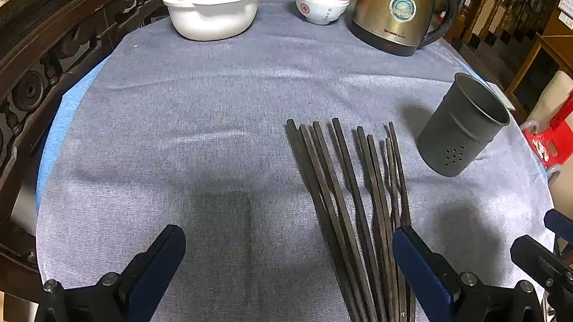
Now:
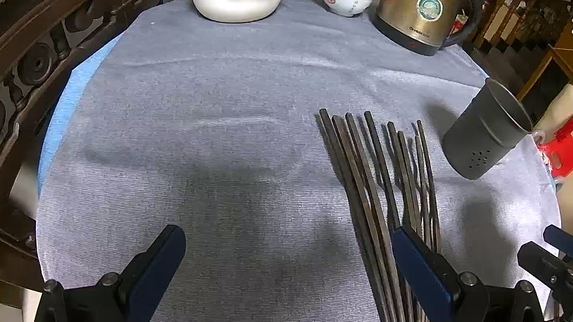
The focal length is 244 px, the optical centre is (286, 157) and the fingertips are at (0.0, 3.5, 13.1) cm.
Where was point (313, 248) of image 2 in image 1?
[280, 252]
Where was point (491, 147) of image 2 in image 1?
[464, 143]
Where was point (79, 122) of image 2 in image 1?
[70, 144]
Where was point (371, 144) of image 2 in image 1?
[339, 150]
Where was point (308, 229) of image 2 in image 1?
[275, 234]
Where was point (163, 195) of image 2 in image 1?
[144, 208]
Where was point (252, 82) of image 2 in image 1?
[225, 99]
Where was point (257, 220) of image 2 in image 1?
[227, 228]
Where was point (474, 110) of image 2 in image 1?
[445, 107]
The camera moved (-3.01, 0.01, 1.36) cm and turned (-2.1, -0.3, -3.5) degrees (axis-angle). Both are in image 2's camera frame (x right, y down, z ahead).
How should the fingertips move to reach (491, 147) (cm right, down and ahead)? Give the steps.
In image 1: (464, 143)
Lens distortion: too large to triangulate
Depth by eye ≈ 20.5 cm
Right of the camera ≈ 23.2 cm
Down from the camera ≈ -1.1 cm
From the fingertips = (right, down, depth) - fingertips = (23.2, -1.1, 20.5) - (0.0, 3.5, 13.1) = (23.2, -4.6, 7.4) cm
Is that point where the fingertips would close? no
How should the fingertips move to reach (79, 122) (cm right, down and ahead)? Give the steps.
In image 1: (70, 144)
Lens distortion: too large to triangulate
Depth by eye ≈ 20.9 cm
Right of the camera ≈ -24.6 cm
Down from the camera ≈ -4.2 cm
From the fingertips = (right, down, depth) - fingertips = (-24.6, -4.2, 20.9) - (0.0, 3.5, 13.1) = (-24.6, -7.7, 7.8) cm
Is that point where the fingertips would close? no
